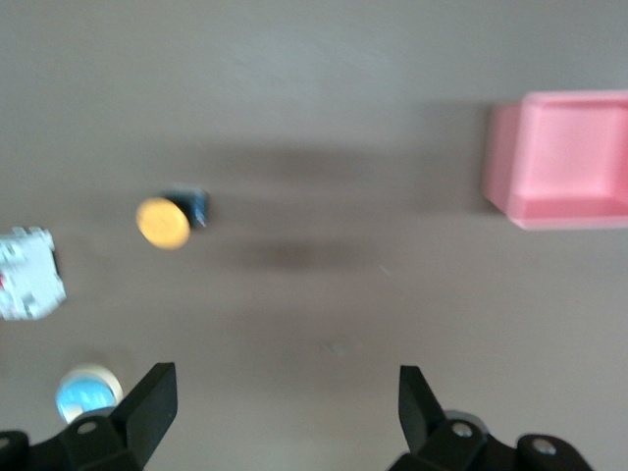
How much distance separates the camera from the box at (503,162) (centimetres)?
That's 35.9 cm.

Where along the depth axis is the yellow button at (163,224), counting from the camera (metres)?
Estimated at 0.308 m.

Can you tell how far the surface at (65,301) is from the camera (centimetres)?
Somewhere near 40.9 cm.

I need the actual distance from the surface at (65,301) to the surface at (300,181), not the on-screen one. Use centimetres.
28.8 cm

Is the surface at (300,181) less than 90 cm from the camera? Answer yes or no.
Yes

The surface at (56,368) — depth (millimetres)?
Close to 433 mm.

